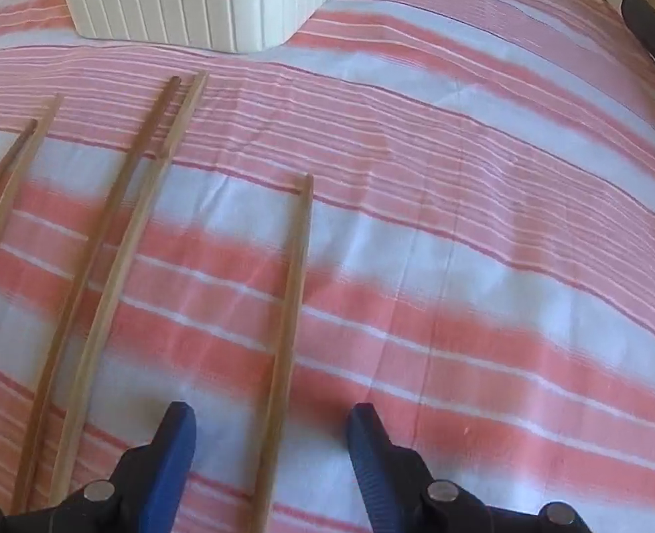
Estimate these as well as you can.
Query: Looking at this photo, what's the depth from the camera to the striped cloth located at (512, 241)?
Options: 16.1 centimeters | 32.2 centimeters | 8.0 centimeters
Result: 16.1 centimeters
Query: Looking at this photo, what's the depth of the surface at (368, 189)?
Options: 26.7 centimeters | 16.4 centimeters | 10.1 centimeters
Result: 16.4 centimeters
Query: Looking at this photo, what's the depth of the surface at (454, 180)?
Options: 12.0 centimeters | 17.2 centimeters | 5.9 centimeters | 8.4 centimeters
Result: 17.2 centimeters
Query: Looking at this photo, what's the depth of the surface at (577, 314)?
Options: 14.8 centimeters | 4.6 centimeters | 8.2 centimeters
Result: 14.8 centimeters
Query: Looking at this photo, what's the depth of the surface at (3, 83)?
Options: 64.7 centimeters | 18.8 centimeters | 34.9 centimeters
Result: 18.8 centimeters
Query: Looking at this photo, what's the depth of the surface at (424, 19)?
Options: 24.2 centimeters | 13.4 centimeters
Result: 24.2 centimeters
